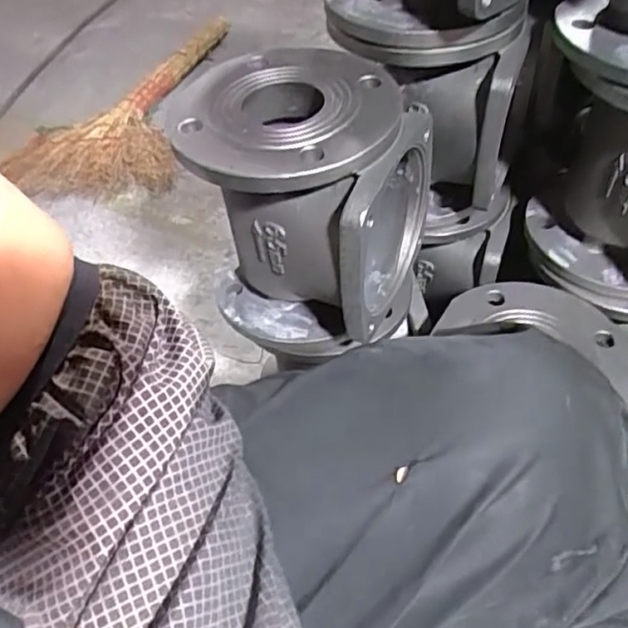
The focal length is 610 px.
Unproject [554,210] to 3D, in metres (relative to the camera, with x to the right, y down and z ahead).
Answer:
(0.244, -0.105, 0.623)

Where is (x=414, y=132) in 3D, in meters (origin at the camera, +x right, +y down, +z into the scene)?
(0.073, -0.132, 0.447)

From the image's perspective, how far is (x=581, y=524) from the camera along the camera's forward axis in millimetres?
224

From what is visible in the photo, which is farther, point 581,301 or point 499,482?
point 581,301

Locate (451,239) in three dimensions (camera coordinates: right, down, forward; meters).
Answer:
(0.147, -0.080, 0.659)

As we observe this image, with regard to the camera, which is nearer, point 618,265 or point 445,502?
point 445,502

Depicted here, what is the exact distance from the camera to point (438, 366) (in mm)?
241

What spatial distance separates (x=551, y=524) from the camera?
8.69 inches

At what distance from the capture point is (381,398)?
0.802ft

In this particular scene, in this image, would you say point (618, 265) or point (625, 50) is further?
point (618, 265)

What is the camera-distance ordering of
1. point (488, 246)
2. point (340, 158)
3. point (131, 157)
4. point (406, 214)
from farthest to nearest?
point (131, 157), point (488, 246), point (406, 214), point (340, 158)

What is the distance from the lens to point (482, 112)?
1.816 feet

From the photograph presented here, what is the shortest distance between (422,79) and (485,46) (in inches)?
2.20

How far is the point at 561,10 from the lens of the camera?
492mm

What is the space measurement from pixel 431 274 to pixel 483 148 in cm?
17.1

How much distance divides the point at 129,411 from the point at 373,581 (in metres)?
0.11

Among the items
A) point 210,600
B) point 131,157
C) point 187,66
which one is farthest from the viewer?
point 187,66

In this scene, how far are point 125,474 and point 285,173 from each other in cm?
26.5

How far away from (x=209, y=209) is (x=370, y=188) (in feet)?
1.95

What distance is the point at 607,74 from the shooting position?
42.8 cm

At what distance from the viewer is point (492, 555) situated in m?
0.22

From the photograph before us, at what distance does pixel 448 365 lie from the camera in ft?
0.79

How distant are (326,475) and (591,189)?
17.40 inches
